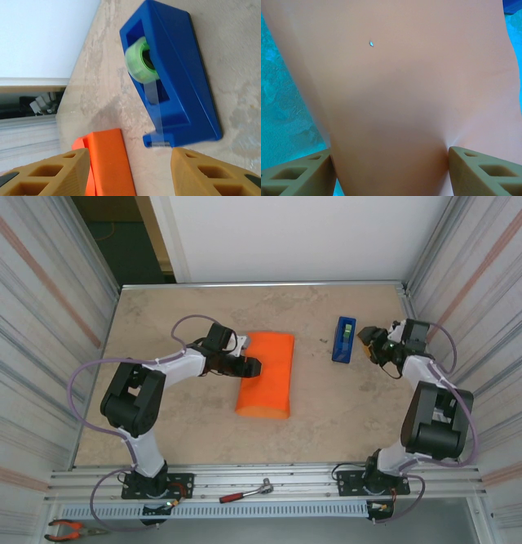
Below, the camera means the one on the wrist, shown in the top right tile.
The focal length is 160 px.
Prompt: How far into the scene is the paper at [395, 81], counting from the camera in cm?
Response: approx. 9.8 centimeters

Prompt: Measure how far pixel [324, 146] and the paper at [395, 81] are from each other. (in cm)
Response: approx. 7.2 centimeters

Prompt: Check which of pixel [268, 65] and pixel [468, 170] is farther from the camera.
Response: pixel [268, 65]

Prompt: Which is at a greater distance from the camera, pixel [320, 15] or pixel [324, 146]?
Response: pixel [324, 146]

